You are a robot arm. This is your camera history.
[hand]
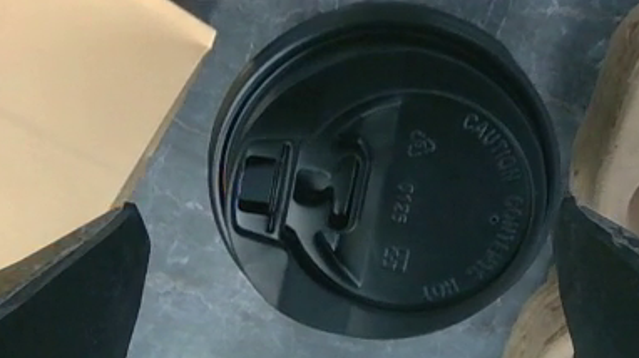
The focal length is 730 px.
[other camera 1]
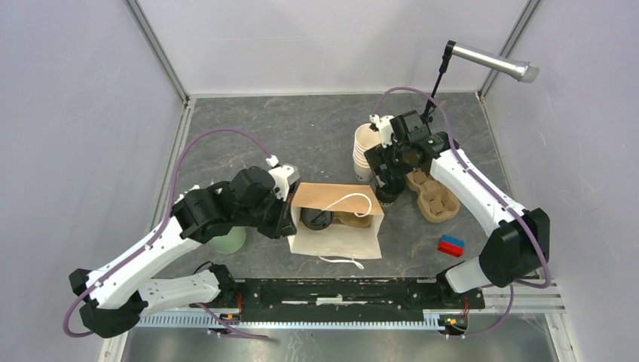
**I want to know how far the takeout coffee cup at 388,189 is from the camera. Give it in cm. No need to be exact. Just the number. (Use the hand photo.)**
18

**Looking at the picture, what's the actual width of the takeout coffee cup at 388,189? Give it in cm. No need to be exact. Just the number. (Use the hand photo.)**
9

